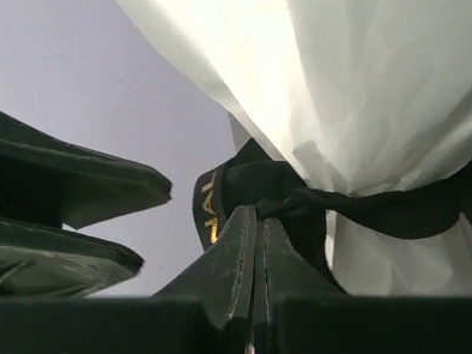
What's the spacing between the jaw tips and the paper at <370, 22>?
About 7.9 centimeters from the paper at <370, 22>.
